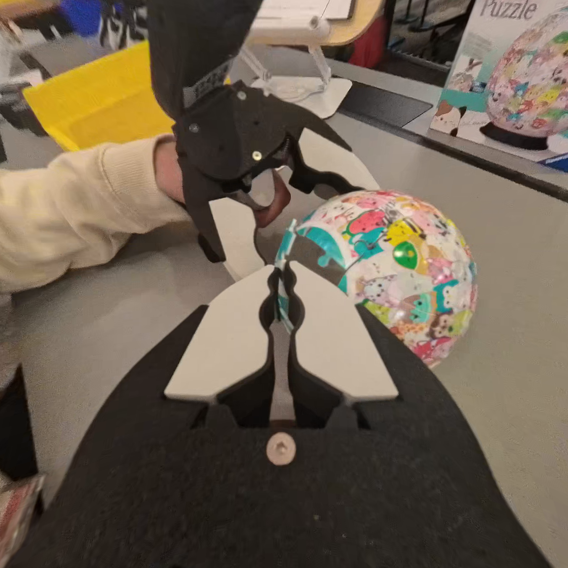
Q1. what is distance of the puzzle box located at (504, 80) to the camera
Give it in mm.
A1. 293

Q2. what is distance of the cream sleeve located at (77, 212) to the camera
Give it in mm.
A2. 231

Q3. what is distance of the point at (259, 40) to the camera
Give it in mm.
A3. 361

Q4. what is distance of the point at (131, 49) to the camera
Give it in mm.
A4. 458

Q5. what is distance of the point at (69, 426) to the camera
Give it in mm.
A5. 212

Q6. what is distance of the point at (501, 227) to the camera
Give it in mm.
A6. 273

